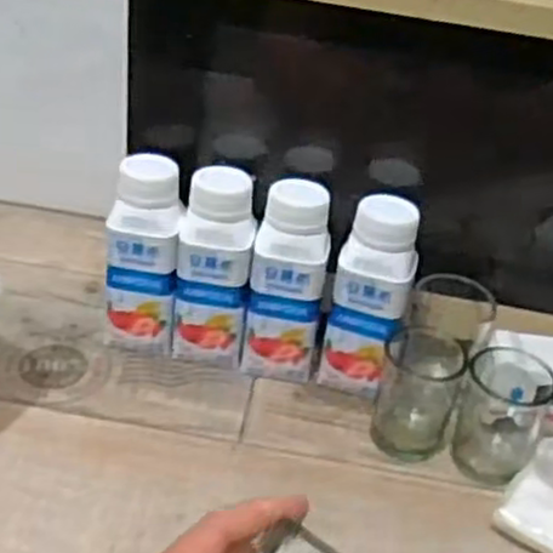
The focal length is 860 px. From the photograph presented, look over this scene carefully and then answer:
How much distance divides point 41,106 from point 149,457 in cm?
31.6

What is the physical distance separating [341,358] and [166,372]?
0.401 ft

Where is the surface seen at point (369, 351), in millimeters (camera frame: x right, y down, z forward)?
(61, 49, 572)

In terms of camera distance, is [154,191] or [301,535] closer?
[301,535]

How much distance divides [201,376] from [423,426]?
0.156m

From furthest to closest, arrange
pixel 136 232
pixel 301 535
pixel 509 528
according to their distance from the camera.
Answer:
pixel 136 232 > pixel 509 528 > pixel 301 535

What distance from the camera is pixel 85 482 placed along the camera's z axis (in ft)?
1.696

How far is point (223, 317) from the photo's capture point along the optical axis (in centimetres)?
58.9

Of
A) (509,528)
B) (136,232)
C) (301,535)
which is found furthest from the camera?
(136,232)

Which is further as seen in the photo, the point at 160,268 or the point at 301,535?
the point at 160,268

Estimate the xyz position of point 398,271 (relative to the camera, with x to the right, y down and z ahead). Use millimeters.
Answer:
(77, -3, 545)

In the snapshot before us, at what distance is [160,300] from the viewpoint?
0.587m

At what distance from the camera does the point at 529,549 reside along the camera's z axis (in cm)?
50.2

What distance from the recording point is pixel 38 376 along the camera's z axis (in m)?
0.585

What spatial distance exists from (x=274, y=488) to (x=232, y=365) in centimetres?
11.8

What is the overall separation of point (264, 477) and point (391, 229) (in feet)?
0.563

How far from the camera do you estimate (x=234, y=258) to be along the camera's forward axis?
0.562 m

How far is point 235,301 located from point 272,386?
7.0cm

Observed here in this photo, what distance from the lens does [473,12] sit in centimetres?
48.8

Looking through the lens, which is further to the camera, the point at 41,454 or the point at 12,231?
the point at 12,231

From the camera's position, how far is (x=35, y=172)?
73.3 cm

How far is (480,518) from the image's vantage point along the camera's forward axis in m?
0.524

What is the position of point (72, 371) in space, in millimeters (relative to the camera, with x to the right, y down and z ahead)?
(-140, 65, 592)
